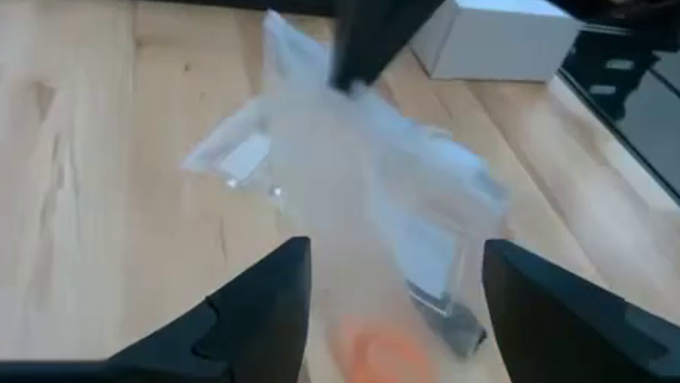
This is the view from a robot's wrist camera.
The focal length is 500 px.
The camera depth at the surface at (203, 268) is twenty-nine centimetres.
The camera depth at the surface at (231, 162) is thirty-five centimetres.
The camera depth at the surface at (457, 126) is forty-four centimetres.
The camera depth at the surface at (670, 120) is two hundred nine centimetres.
